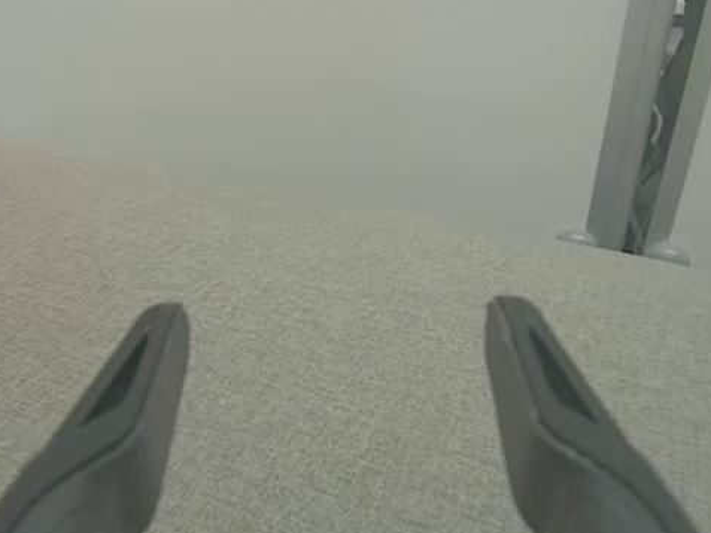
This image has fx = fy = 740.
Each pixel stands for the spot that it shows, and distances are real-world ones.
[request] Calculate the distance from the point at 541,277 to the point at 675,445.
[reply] approx. 10.9 cm
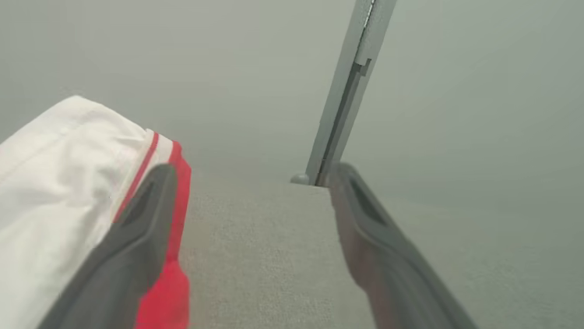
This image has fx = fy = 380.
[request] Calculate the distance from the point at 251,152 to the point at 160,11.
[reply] approx. 31.1 cm
